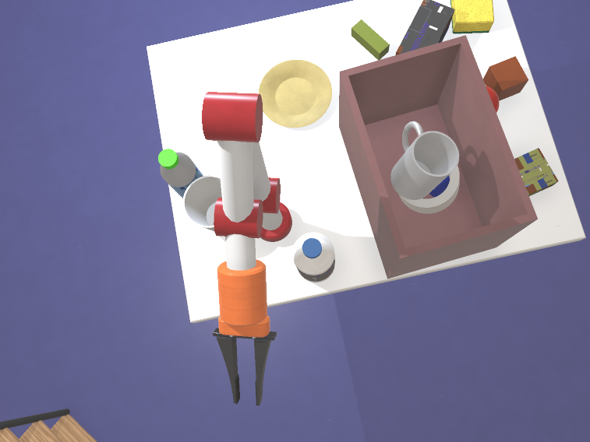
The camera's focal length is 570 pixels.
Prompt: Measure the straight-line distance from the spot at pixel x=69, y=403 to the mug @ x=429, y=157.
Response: 1513 mm

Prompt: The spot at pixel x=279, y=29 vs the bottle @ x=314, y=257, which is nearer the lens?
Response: The bottle @ x=314, y=257

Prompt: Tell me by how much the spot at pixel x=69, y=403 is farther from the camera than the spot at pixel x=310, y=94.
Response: 776 mm

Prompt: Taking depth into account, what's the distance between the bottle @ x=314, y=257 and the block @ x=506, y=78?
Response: 493 mm

